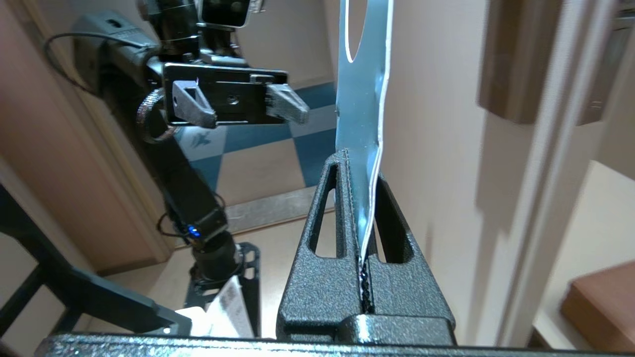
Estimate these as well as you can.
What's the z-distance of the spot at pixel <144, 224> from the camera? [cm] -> 145.2 centimetres
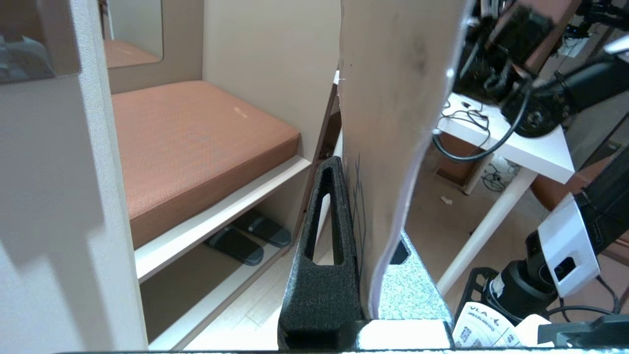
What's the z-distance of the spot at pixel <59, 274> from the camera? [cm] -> 32.2 centimetres
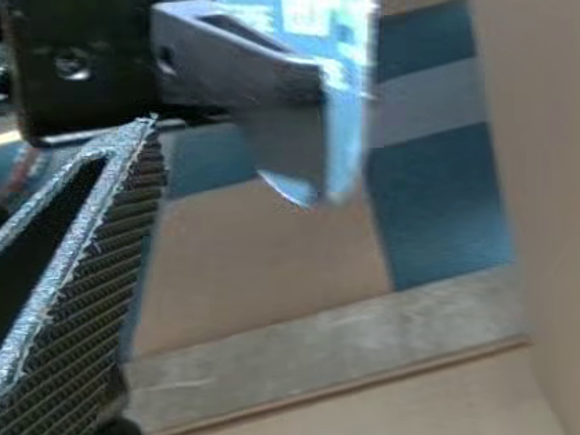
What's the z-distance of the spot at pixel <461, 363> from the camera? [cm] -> 150.8 centimetres
